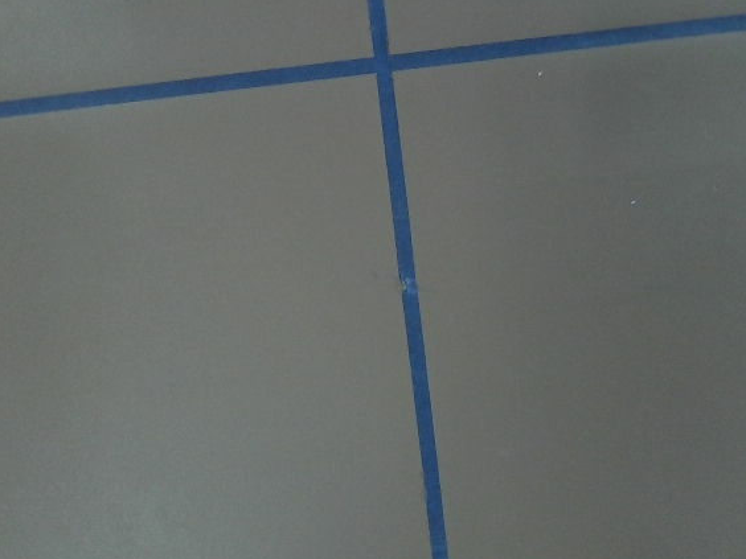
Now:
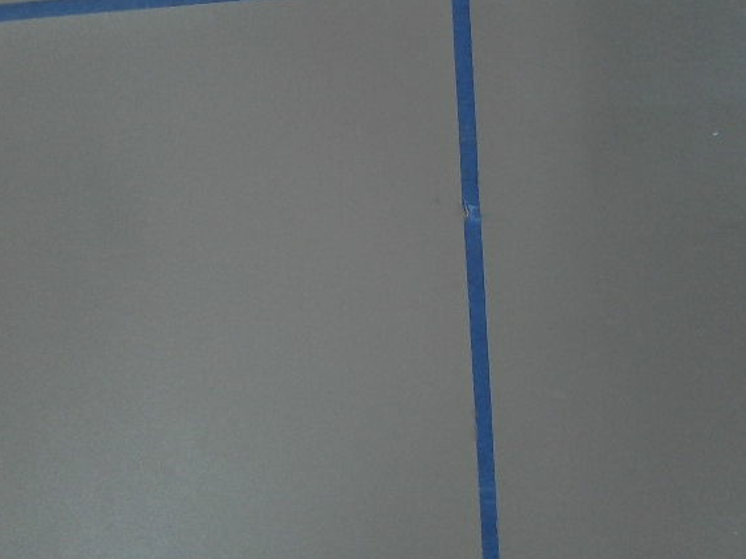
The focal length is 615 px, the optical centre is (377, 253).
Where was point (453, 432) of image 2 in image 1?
[403, 496]
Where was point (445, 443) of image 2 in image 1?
[396, 507]
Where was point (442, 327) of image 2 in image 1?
[387, 394]
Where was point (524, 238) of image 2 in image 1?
[459, 306]
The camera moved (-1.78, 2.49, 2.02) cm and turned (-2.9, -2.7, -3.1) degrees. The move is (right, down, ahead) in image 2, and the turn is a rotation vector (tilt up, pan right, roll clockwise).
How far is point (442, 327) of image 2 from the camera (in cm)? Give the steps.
Same point in image 1: (387, 394)
Lens distortion: small
Without the rotation = (387, 394) rotated by (2.9, 2.7, 3.1) degrees = (409, 363)
Shift in y = 363 - 327 = 36 px
Pixels from centre = 363 - 253 = 110 px
Depth = (focal length * move down - pixels from centre * move ahead) / shift = (615 * 2.49 - 110 * 2.02) / 36 = (1531.35 - 222.2) / 36 = 1309.15 / 36 = 36.4 cm
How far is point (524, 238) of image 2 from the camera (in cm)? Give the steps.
Same point in image 1: (459, 306)
Lens distortion: small
Without the rotation = (459, 306) rotated by (2.9, 2.7, 3.1) degrees = (486, 280)
Shift in y = 280 - 238 = 42 px
Pixels from centre = 280 - 253 = 27 px
Depth = (focal length * move down - pixels from centre * move ahead) / shift = (615 * 2.49 - 27 * 2.02) / 42 = (1531.35 - 54.54) / 42 = 1476.81 / 42 = 35.2 cm
